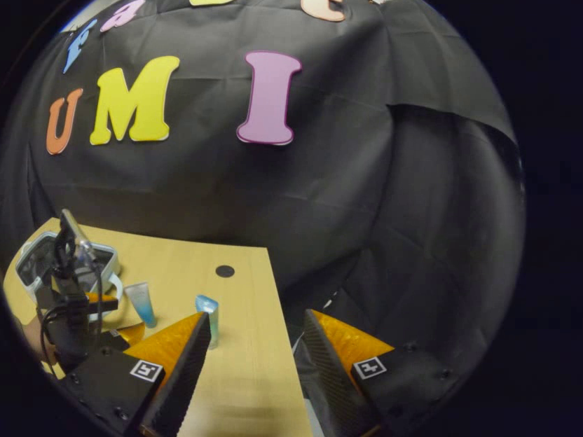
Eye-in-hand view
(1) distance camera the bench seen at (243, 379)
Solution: approx. 324 millimetres
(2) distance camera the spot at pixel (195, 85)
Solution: approx. 548 millimetres
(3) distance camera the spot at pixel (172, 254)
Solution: approx. 663 millimetres
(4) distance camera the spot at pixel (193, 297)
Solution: approx. 510 millimetres
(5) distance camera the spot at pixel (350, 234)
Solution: approx. 895 millimetres
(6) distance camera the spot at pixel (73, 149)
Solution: approx. 509 millimetres
